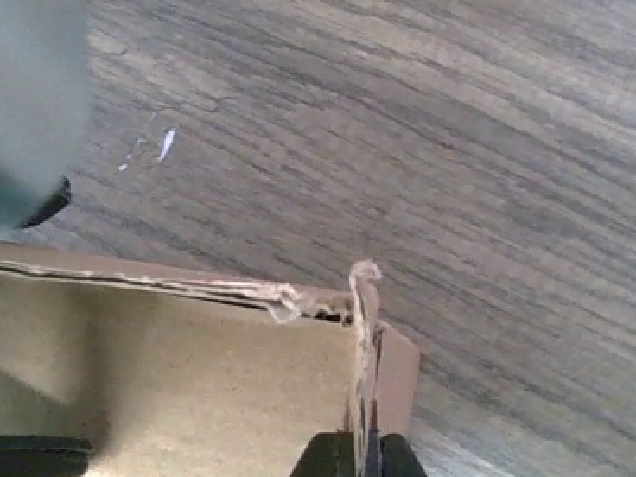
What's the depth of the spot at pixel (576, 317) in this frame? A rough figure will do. 19 cm.
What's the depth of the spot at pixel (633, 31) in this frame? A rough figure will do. 21 cm.
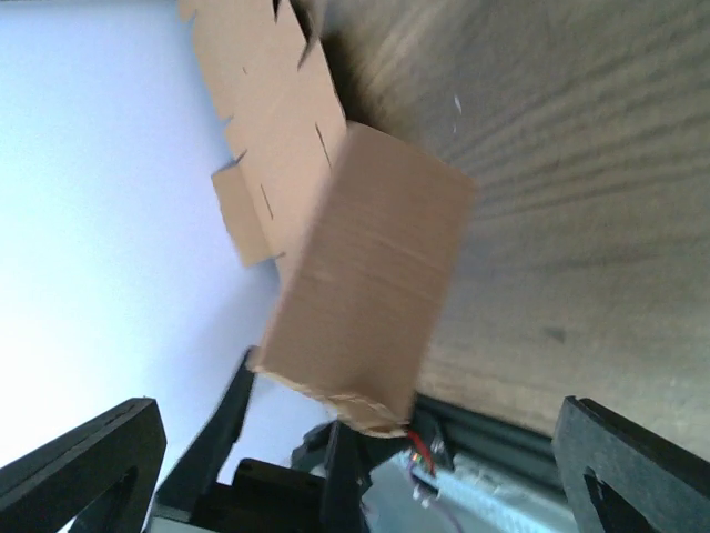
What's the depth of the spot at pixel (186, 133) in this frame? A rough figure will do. 77 cm.
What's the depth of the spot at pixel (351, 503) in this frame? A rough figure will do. 19 cm.
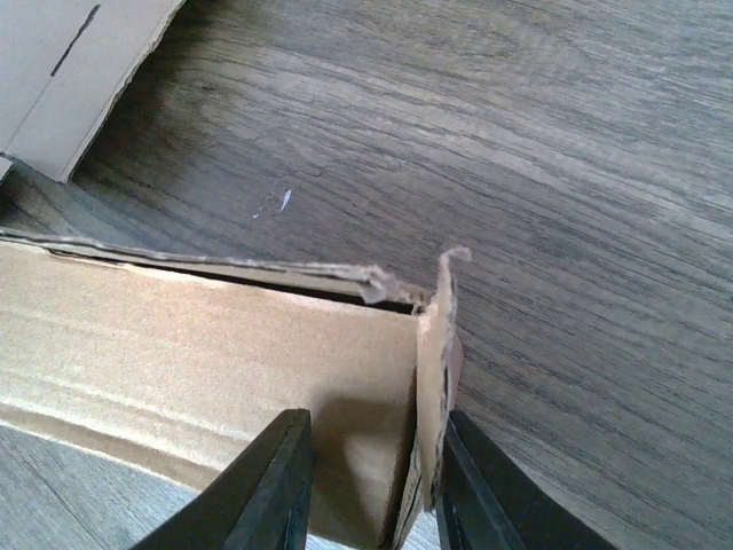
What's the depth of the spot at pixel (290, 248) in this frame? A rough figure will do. 22 cm.
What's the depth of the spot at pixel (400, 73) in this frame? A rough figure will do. 22 cm.
